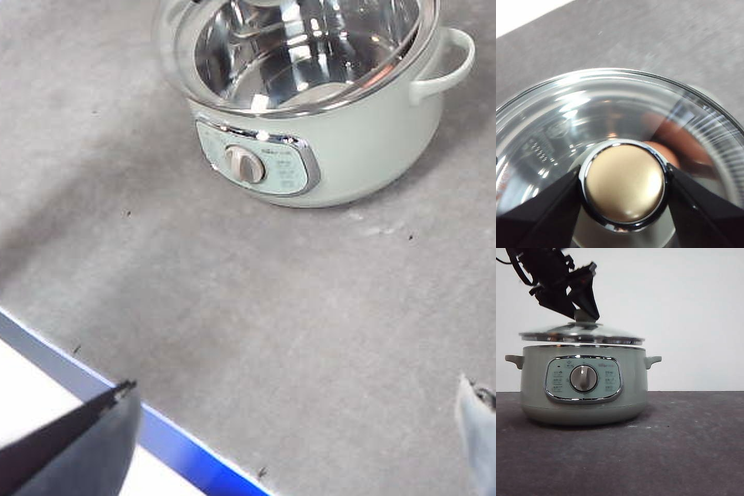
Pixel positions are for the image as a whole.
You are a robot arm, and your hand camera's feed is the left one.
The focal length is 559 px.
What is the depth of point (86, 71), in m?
0.728
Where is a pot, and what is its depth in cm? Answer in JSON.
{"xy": [362, 153], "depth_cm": 47.7}
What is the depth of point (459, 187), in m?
0.535
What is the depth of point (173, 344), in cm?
50.8
